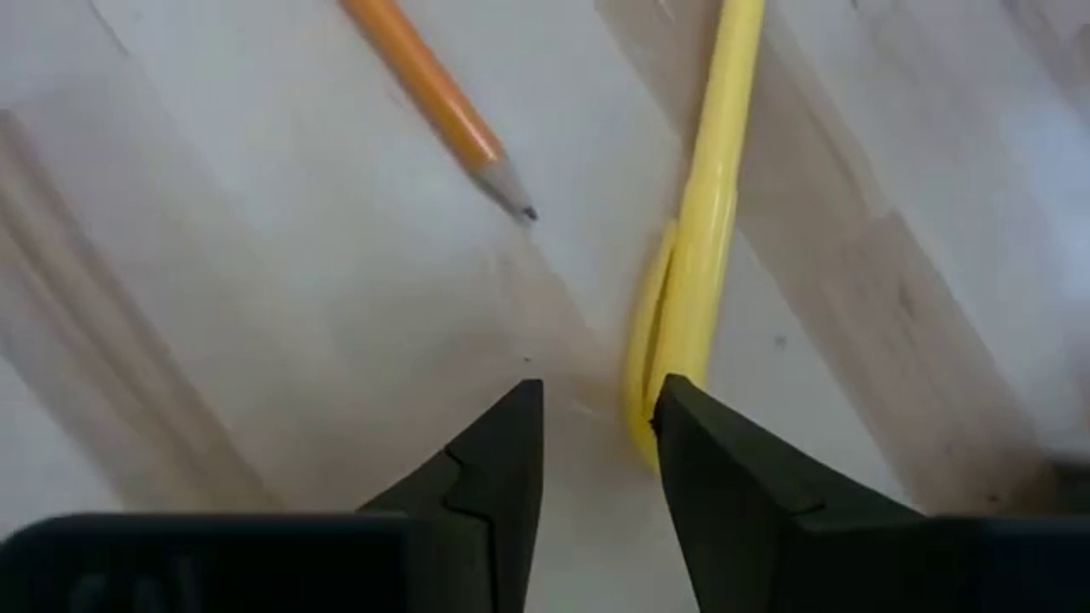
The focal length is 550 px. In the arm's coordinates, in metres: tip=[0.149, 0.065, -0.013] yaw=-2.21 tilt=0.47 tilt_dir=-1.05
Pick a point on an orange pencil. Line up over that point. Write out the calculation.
Orange pencil: at (430, 84)
Spot straight below the gripper: (596, 401)
Gap right in the picture ≈ -0.034 m
Gap up in the picture ≈ 0.062 m
Picture right, in the arm's axes = (cos(yaw), sin(yaw)) = (cos(-2.21), sin(-2.21)) = (-0.597, -0.803)
Picture up, in the arm's axes = (-sin(yaw), cos(yaw)) = (0.803, -0.597)
Move = gap right × picture right + gap up × picture up = -0.034 × (-0.597, -0.803) + 0.062 × (0.803, -0.597) = (0.070, -0.010) m
New position = tip + move = (0.149, 0.065) + (0.070, -0.010) = (0.219, 0.055) m
Distance to move = √(0.070² + (-0.010)²) = 0.071 m
Lined up to begin with (within 0.02 m)? 0.071 ≥ 0.02, so no
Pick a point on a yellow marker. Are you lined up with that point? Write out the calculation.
Yellow marker: at (683, 283)
Spot straight below the gripper: (596, 401)
Gap right in the picture ≈ 0.018 m
Gap up in the picture ≈ 0.025 m
Picture right, in the arm's axes = (cos(yaw), sin(yaw)) = (cos(-2.21), sin(-2.21)) = (-0.597, -0.803)
Picture up, in the arm's axes = (-sin(yaw), cos(yaw)) = (0.803, -0.597)
Move = gap right × picture right + gap up × picture up = 0.018 × (-0.597, -0.803) + 0.025 × (0.803, -0.597) = (0.009, -0.029) m
New position = tip + move = (0.149, 0.065) + (0.009, -0.029) = (0.158, 0.036) m
Distance to move = √(0.009² + (-0.029)²) = 0.030 m
Lined up (within 0.02 m)? 0.030 ≥ 0.02, so no
